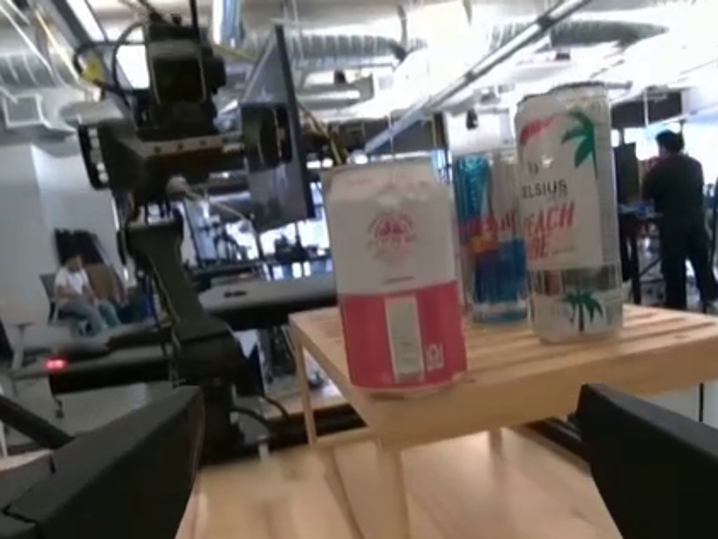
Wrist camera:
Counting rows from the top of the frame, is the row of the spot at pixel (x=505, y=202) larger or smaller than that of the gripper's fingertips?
The row number is smaller for the spot at pixel (x=505, y=202).

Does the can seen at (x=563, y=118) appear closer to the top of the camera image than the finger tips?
Yes.

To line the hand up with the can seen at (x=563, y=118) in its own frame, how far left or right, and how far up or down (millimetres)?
Move 119 mm right and 48 mm up.

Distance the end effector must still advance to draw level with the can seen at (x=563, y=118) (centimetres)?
The can seen at (x=563, y=118): 25.0 cm.

